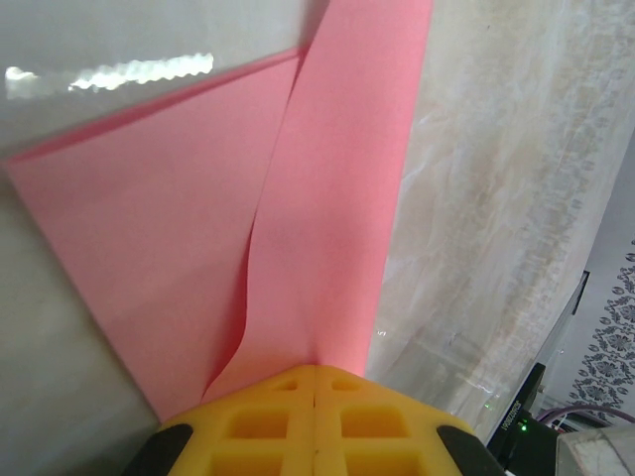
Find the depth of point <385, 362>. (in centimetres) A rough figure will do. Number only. 13
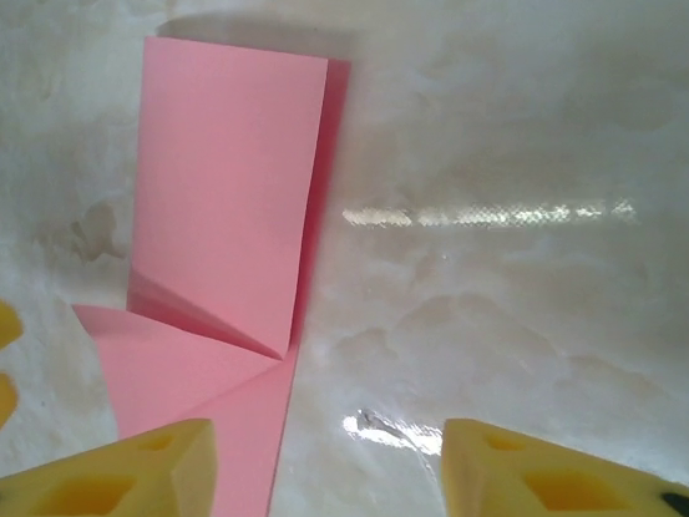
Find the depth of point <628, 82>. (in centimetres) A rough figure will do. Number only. 11
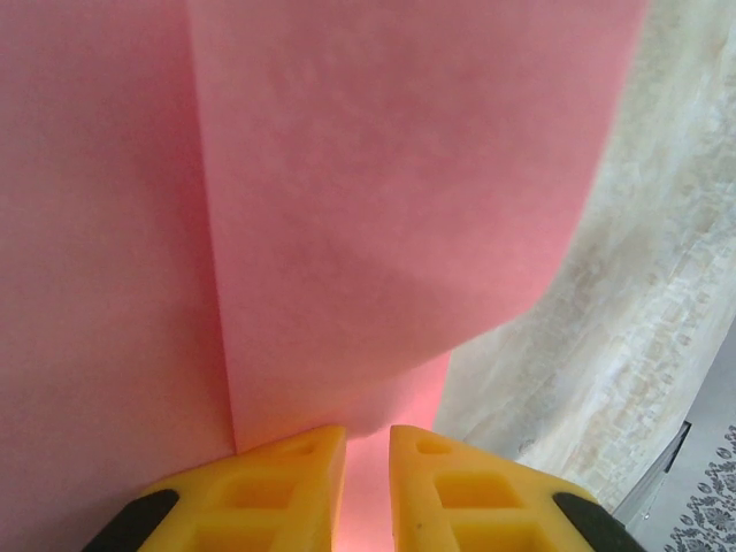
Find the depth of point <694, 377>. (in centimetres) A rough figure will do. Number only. 43
